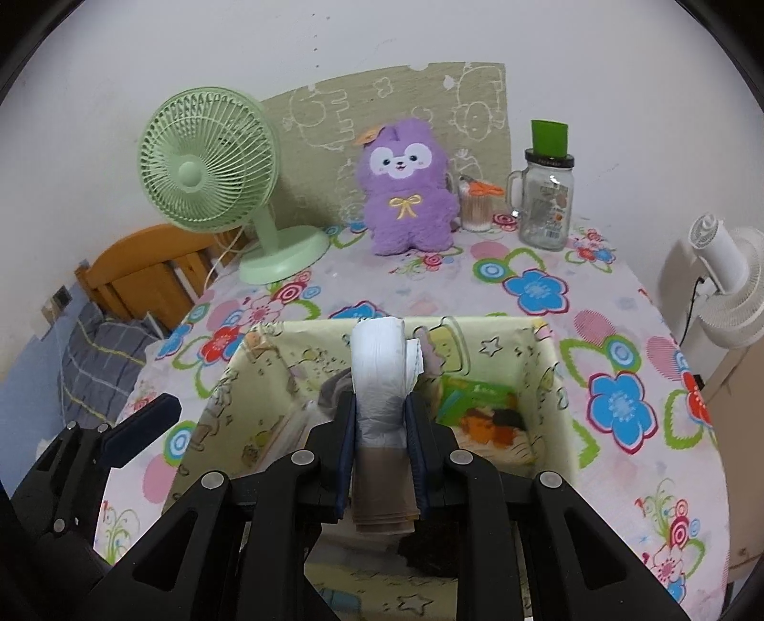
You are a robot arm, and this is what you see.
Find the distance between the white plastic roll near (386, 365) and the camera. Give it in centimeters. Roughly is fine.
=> ~13 cm
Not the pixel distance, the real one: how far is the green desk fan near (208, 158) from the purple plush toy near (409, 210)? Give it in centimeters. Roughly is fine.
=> ~27 cm
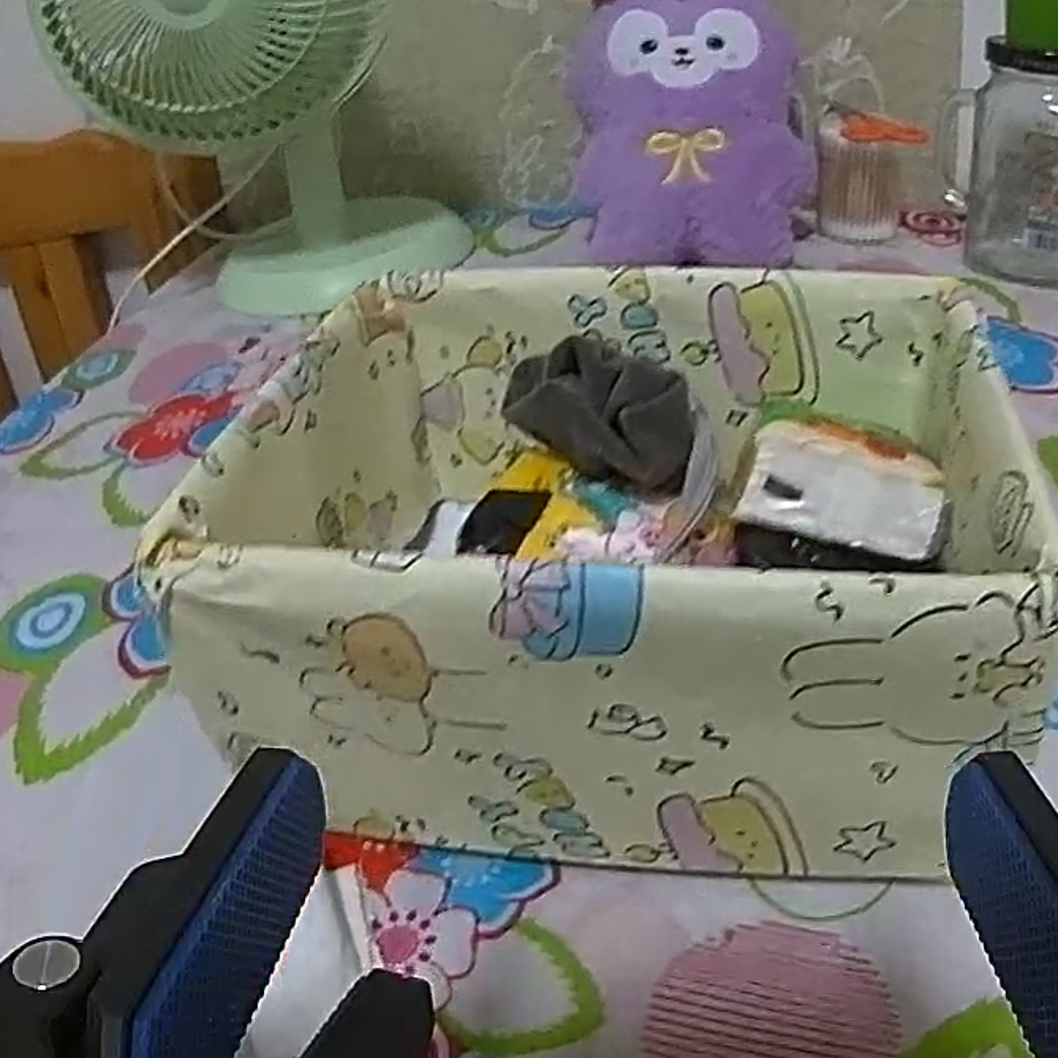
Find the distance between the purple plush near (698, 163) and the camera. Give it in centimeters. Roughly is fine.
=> ~52 cm
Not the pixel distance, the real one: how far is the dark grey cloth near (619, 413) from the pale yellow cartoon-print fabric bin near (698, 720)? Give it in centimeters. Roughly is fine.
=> ~10 cm
